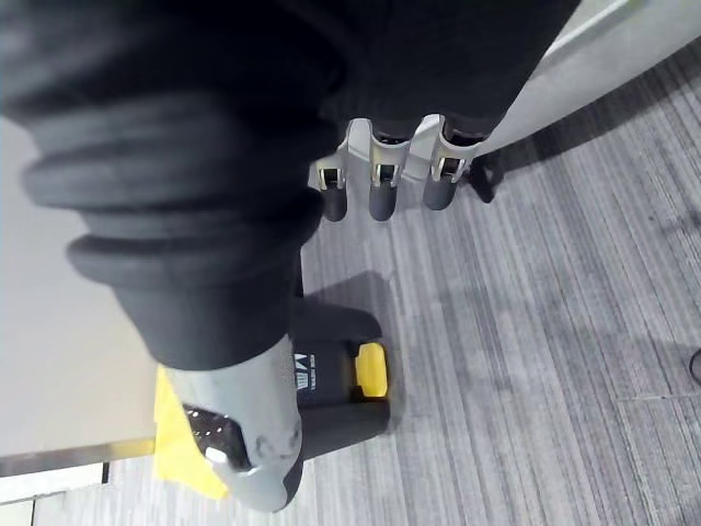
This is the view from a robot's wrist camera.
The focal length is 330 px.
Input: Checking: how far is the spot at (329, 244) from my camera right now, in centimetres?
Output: It's about 103.8 centimetres away.
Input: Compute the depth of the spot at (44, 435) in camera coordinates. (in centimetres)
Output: Maybe 57.5 centimetres.
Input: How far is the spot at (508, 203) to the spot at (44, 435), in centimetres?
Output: Around 95.1 centimetres, point to point.
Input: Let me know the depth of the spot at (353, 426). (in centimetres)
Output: The depth is 67.6 centimetres.
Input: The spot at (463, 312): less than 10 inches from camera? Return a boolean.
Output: false
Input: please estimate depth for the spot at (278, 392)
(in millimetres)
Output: The depth is 62 millimetres.
